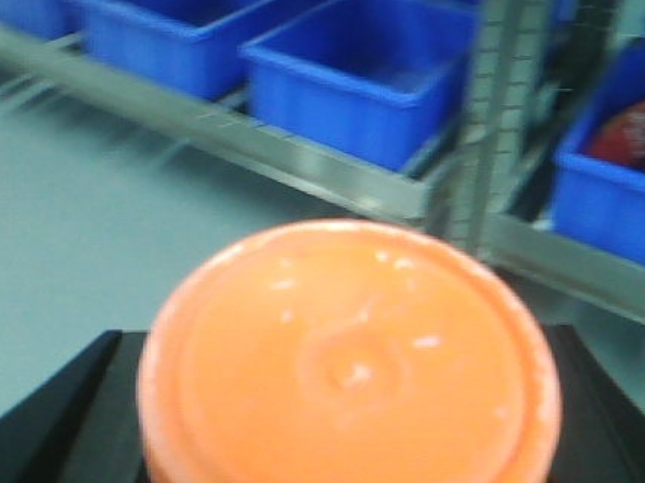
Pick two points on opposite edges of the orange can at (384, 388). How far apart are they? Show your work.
True span ≈ 5.0 cm
Edges: (137, 388), (559, 388)
Span in pixels = 559 - 137 = 422 px
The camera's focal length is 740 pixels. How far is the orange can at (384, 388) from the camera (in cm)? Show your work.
Depth = focal length × true span / span in pixels = 740 × 5.0 / 422 = 8.8 cm
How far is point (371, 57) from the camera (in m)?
1.667
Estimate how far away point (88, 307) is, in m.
1.602
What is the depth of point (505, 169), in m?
1.214
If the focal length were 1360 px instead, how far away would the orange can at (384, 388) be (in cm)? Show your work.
Depth = focal length × true span / span in pixels = 1360 × 5.0 / 422 = 16.1 cm
